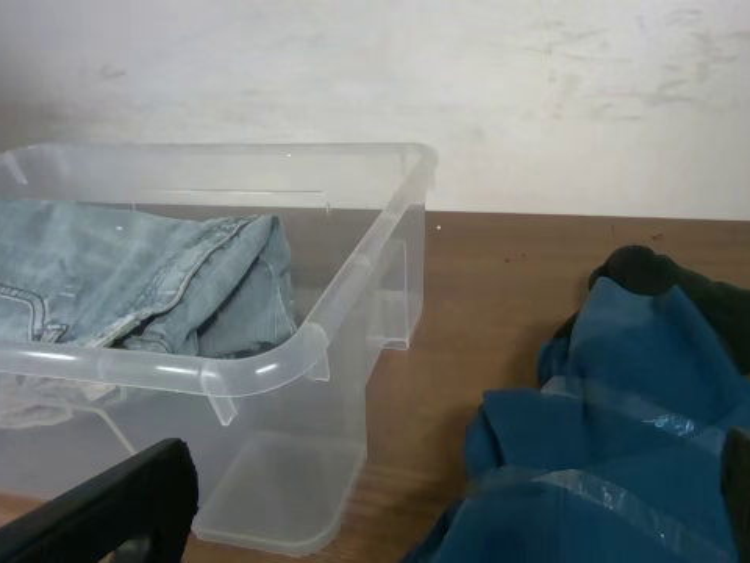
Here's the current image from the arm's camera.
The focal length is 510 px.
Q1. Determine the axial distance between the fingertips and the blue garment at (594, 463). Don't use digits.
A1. Nine centimetres

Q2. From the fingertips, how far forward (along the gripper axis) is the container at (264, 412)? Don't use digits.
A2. Nine centimetres

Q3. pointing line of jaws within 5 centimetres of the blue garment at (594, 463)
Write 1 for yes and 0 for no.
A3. 0

